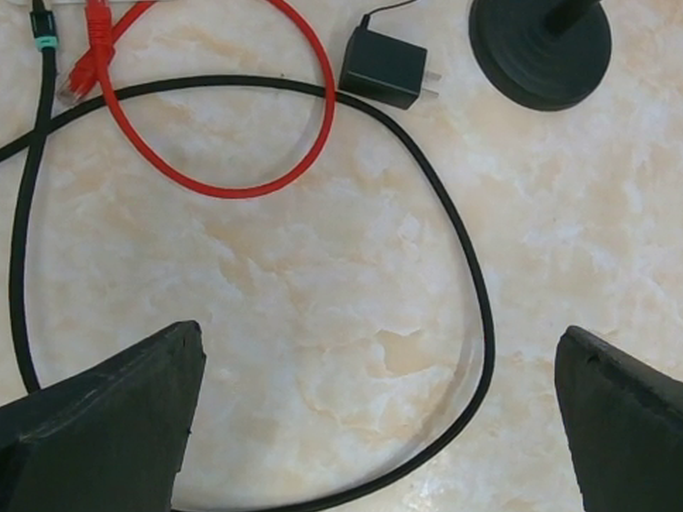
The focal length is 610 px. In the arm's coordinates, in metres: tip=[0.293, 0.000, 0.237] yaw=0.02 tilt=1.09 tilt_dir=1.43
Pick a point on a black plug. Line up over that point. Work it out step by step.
Black plug: at (381, 78)
Spot straight below the gripper: (262, 366)
Offset right in the picture ≈ 0.062 m
Offset up in the picture ≈ 0.176 m
Picture right, in the arm's axes = (cos(yaw), sin(yaw)) = (cos(0.02), sin(0.02)) = (1.000, 0.020)
Picture up, in the arm's axes = (-sin(yaw), cos(yaw)) = (-0.020, 1.000)
Move = offset right · picture right + offset up · picture up = 0.062 · (1.000, 0.020) + 0.176 · (-0.020, 1.000) = (0.058, 0.177) m
New position = tip + move = (0.293, 0.000) + (0.058, 0.177) = (0.351, 0.177) m
Length of the move = √(0.058² + 0.177²) = 0.186 m
Already lined up (within 0.02 m)? 0.186 ≥ 0.02, so no
